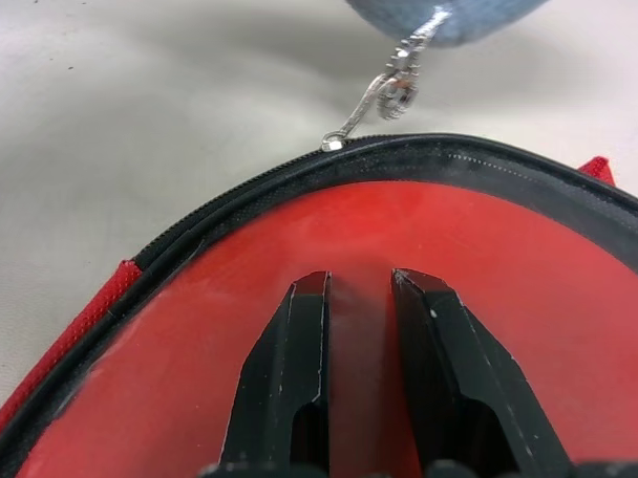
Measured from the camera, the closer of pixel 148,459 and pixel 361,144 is pixel 148,459.
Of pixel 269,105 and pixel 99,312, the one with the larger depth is pixel 269,105.
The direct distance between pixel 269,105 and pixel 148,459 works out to 125 millimeters.
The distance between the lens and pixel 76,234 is 132 millimeters.
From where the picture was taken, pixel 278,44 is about 176 millimeters away.
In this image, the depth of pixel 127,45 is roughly 179 millimeters.
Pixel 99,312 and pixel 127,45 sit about 135 millimeters from each other.
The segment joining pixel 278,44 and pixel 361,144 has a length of 81 millimeters.
